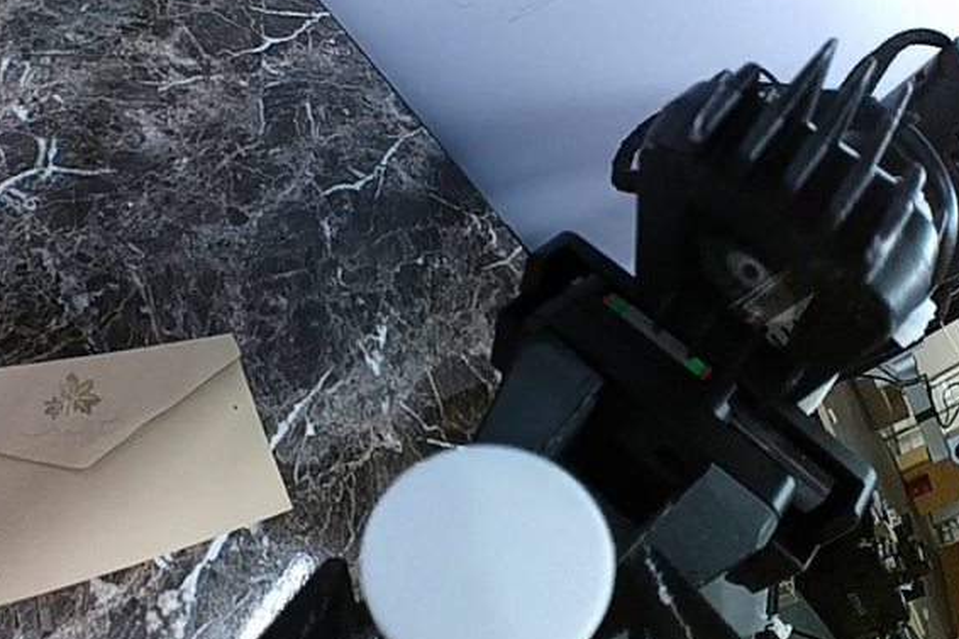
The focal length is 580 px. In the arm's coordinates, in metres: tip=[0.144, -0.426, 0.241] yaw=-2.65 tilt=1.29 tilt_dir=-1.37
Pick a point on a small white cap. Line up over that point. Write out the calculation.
Small white cap: pixel (488, 550)
Going straight down, the gripper lands at: (153, 623)
Gap right in the image ≈ -0.031 m (measured in the arm's xy plane; from this camera angle, the point appears right of the landing spot)
Gap up in the image ≈ -0.006 m (measured in the arm's xy plane; from this camera angle, the point appears above the landing spot)
Image right, in the arm's axes = (cos(yaw), sin(yaw)) = (cos(-2.65), sin(-2.65)) = (-0.882, -0.472)
Image up, in the arm's axes = (-sin(yaw), cos(yaw)) = (0.472, -0.882)
Move = gap right × image right + gap up × image up = -0.031 × (-0.882, -0.472) + (-0.006) × (0.472, -0.882) = (0.025, 0.020) m
Goal = tip + move = (0.144, -0.426) + (0.025, 0.020) = (0.169, -0.406) m
Length of the move = √(0.025² + 0.020²) = 0.032 m
Lined up to begin with (within 0.02 m)? 0.032 ≥ 0.02, so no
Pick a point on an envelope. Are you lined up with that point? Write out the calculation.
Envelope: pixel (97, 465)
Going straight down, the gripper lands at: (153, 623)
Gap right in the image ≈ -0.047 m
Gap up in the image ≈ 0.066 m
Image right, in the arm's axes = (cos(yaw), sin(yaw)) = (cos(-2.65), sin(-2.65)) = (-0.882, -0.472)
Image up, in the arm's axes = (-sin(yaw), cos(yaw)) = (0.472, -0.882)
Move = gap right × image right + gap up × image up = -0.047 × (-0.882, -0.472) + 0.066 × (0.472, -0.882) = (0.073, -0.036) m
Goal = tip + move = (0.144, -0.426) + (0.073, -0.036) = (0.217, -0.462) m
Length of the move = √(0.073² + (-0.036)²) = 0.081 m
Lined up (within 0.02 m)? 0.081 ≥ 0.02, so no
